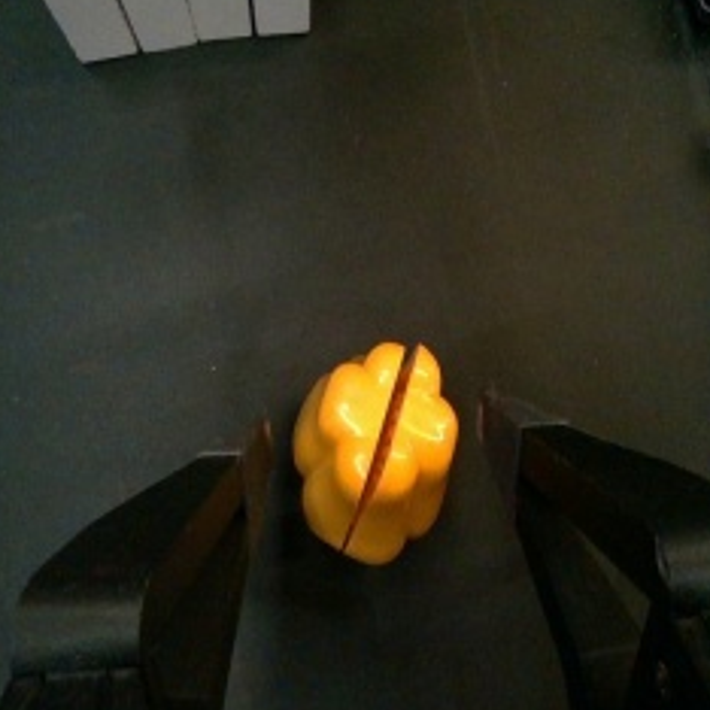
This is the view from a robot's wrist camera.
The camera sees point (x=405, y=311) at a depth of 18.8 cm.
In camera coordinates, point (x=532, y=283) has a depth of 19.4 cm.
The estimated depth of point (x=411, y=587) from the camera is 17.8 cm.
